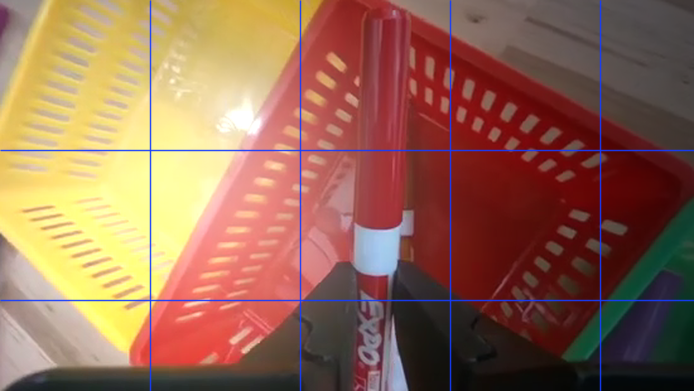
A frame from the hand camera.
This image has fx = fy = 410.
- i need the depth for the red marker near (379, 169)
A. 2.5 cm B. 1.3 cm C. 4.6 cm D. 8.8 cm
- D. 8.8 cm
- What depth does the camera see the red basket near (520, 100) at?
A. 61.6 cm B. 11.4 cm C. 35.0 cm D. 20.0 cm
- B. 11.4 cm
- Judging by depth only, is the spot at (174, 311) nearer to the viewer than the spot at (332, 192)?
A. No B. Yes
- B. Yes
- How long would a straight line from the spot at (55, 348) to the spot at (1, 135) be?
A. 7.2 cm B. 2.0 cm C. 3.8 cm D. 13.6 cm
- D. 13.6 cm
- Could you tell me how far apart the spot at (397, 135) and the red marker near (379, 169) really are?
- 0.8 cm
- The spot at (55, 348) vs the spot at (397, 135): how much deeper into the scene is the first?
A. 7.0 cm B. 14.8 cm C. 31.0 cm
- B. 14.8 cm
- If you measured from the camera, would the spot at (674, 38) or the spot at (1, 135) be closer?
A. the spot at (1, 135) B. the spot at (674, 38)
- B. the spot at (674, 38)
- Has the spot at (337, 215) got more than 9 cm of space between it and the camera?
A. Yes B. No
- A. Yes
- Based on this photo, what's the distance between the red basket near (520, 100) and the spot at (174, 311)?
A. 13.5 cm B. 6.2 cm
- A. 13.5 cm
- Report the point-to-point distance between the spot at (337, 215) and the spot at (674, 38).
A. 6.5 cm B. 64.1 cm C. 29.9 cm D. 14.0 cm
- D. 14.0 cm
